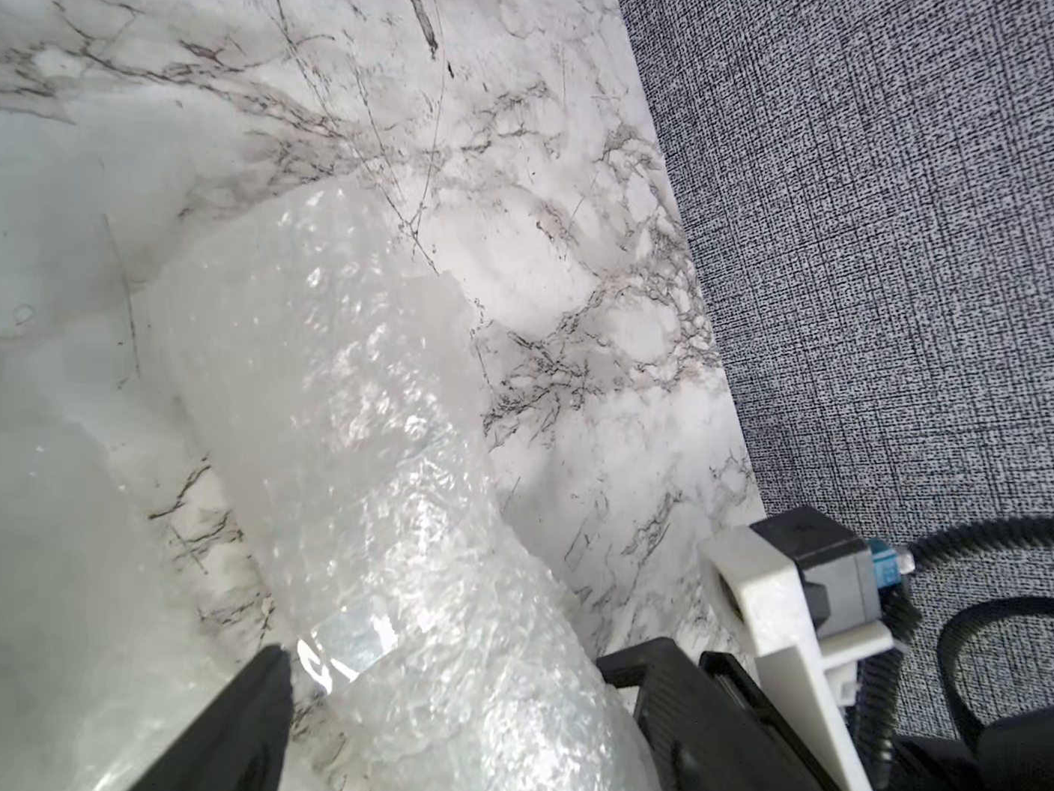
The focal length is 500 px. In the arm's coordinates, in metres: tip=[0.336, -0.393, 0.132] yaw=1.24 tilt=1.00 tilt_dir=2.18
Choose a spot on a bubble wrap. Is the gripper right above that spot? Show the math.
Bubble wrap: pixel (547, 742)
Where the gripper would land: (240, 606)
Offset right in the picture ≈ 0.064 m
Offset up in the picture ≈ -0.033 m
Picture right, in the arm's axes = (cos(yaw), sin(yaw)) = (cos(1.24), sin(1.24)) = (0.325, 0.946)
Picture up, in the arm's axes = (-sin(yaw), cos(yaw)) = (-0.946, 0.325)
Move = offset right · picture right + offset up · picture up = 0.064 · (0.325, 0.946) + (-0.033) · (-0.946, 0.325) = (0.052, 0.050) m
New position = tip + move = (0.336, -0.393) + (0.052, 0.050) = (0.388, -0.343) m
Distance to move = √(0.052² + 0.050²) = 0.072 m
Lined up (within 0.02 m)? 0.072 ≥ 0.02, so no
